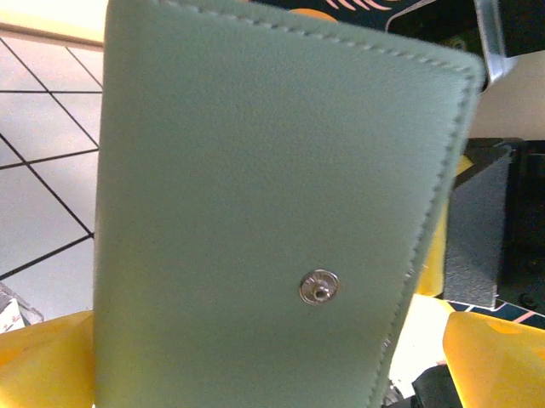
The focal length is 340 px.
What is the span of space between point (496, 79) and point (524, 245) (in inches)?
2.67

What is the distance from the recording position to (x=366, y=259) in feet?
0.217

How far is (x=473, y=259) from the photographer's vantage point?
0.121 metres

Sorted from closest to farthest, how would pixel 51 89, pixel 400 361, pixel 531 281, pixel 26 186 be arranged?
pixel 531 281
pixel 26 186
pixel 51 89
pixel 400 361

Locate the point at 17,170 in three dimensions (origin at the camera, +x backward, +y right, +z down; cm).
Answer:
(-33.2, -25.2, -3.5)

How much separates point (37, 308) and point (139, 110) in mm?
291

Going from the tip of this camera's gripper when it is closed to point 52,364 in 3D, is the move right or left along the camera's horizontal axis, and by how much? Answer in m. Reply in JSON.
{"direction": "left", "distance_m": 0.048}

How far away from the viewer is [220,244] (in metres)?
0.061

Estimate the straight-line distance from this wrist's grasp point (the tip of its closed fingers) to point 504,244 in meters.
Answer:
0.101

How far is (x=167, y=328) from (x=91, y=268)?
301mm

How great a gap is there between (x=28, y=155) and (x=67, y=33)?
1.042 ft

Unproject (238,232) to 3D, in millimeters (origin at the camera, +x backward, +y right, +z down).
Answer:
(-61, -6, 5)

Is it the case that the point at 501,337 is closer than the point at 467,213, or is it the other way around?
the point at 501,337

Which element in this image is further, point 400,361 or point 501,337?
point 400,361

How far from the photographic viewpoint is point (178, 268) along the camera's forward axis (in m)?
0.062

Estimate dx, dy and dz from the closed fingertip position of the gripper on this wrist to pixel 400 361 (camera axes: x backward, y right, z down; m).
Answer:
(-0.558, 0.252, 0.270)

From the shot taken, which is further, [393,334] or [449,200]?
[449,200]

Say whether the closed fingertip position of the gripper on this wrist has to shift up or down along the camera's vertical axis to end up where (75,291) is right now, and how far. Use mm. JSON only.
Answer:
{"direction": "down", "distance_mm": 43}

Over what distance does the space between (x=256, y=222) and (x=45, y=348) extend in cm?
5.3

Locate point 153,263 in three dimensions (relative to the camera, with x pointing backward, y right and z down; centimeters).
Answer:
(-6.1, -2.1, 1.0)

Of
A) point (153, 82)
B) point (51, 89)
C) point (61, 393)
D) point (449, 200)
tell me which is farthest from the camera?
point (51, 89)

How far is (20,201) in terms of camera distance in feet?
1.032

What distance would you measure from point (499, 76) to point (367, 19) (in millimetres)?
567

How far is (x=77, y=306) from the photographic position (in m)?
0.291

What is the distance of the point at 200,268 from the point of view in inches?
2.45

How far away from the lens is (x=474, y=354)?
8.1 centimetres

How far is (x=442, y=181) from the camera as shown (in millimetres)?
62
